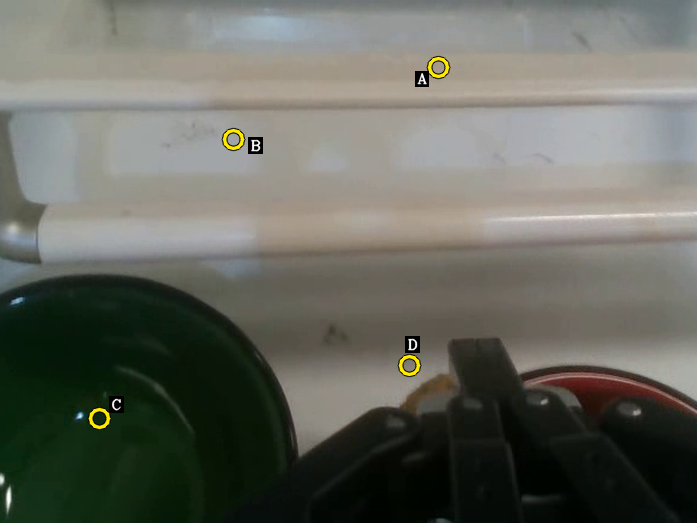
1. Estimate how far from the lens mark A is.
0.225 m
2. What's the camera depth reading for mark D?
0.336 m
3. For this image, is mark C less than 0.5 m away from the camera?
yes
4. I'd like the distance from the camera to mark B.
0.383 m
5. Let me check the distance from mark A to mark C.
0.197 m
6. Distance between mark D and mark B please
0.152 m
